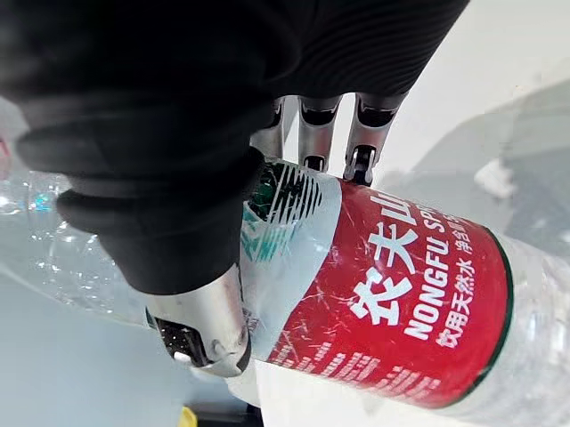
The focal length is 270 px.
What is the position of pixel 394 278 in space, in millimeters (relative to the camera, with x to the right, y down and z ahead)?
(41, 19, 94)

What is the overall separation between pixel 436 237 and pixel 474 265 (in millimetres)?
15

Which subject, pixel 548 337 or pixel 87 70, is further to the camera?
pixel 548 337

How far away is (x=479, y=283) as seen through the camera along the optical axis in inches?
3.72

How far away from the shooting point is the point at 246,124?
1.98 inches

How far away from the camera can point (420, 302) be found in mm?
96

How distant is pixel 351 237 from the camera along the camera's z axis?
93 millimetres

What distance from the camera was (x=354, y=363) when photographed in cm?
10.1

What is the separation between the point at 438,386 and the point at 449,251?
0.052 m

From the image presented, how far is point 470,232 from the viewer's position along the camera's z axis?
0.338ft

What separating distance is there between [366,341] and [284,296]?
0.034m

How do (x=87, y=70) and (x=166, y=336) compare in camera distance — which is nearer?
(x=87, y=70)

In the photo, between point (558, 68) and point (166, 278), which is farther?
point (558, 68)

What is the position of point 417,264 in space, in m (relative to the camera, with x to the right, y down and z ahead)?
(0.050, 0.015, 0.096)

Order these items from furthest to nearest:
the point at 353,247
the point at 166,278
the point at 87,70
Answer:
the point at 353,247, the point at 166,278, the point at 87,70

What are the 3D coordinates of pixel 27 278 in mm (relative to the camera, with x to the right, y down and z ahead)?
(-90, 20, 96)

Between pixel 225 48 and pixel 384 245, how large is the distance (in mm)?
78

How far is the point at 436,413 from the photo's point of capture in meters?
0.111

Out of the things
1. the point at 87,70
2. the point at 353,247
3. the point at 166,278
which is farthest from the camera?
the point at 353,247

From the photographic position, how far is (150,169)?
4.5cm

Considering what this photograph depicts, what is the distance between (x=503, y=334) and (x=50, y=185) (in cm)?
16.6

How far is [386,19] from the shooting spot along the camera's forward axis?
0.173ft

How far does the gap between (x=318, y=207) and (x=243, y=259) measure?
3.3 centimetres
